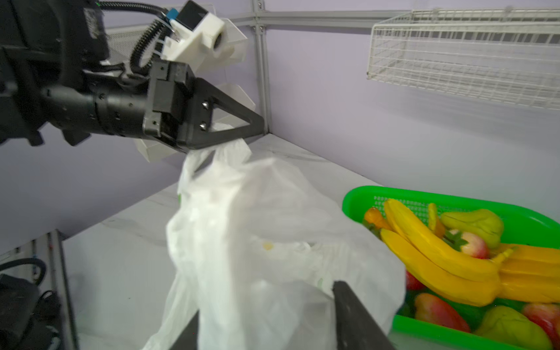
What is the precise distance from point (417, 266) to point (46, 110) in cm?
51.3

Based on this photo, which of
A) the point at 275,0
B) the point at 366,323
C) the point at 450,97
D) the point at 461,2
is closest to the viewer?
the point at 366,323

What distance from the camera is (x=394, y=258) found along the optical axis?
0.400ft

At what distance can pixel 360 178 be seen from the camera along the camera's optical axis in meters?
0.674

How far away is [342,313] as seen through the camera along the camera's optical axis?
79mm

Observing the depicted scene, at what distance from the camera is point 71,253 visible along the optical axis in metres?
0.529

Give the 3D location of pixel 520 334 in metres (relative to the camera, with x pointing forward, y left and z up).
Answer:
(0.310, -0.327, -0.202)

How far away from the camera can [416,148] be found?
553 millimetres

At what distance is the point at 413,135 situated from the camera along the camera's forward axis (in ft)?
1.795

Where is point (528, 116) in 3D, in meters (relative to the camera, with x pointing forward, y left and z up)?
(0.395, -0.444, 0.098)

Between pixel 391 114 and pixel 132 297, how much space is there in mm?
691

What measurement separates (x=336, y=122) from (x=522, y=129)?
40.0cm

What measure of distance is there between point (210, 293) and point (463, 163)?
0.610 metres

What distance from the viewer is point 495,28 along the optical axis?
13.92 inches

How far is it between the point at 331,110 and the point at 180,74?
0.561 meters

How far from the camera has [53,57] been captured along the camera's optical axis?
17.9 cm

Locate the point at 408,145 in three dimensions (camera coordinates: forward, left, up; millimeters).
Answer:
(564, -327, 71)

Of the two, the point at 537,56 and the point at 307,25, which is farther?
the point at 307,25

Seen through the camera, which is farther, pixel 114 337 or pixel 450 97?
pixel 450 97

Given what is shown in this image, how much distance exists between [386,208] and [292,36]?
0.544 meters

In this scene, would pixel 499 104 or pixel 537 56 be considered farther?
pixel 499 104

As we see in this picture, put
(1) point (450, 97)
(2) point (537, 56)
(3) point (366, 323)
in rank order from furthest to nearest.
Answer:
1. (1) point (450, 97)
2. (2) point (537, 56)
3. (3) point (366, 323)

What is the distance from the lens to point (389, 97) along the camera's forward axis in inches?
21.57
